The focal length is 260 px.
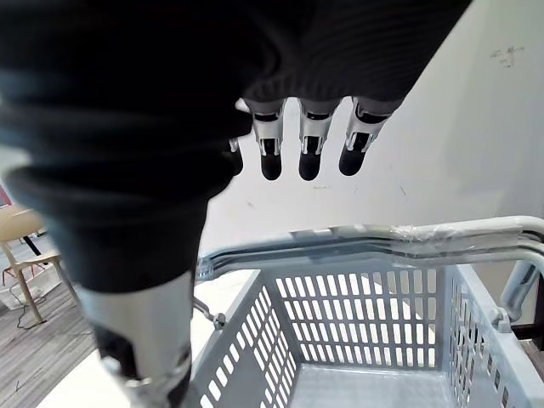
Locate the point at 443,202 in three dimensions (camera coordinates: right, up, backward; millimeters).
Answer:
(400, 25, -576)

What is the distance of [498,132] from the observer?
505 mm

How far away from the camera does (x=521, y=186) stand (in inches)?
20.66

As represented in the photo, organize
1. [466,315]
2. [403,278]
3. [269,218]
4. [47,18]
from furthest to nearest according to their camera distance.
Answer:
1. [269,218]
2. [403,278]
3. [466,315]
4. [47,18]

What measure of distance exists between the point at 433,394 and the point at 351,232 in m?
0.34

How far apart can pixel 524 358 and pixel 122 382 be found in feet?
0.80

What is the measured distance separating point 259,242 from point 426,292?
27.4cm

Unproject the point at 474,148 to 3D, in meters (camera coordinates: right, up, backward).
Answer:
(0.431, 0.135, -0.525)

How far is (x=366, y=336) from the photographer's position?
1.272ft

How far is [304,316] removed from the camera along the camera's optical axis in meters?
0.40

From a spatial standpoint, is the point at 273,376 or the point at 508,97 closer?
the point at 273,376

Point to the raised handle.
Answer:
(383,238)

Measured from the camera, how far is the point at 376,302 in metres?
0.36

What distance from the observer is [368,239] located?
161mm

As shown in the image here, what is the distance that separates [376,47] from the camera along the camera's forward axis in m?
0.06

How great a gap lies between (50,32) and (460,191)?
27.32 inches

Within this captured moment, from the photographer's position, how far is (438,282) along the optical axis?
0.33 m

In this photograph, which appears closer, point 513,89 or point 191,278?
point 191,278
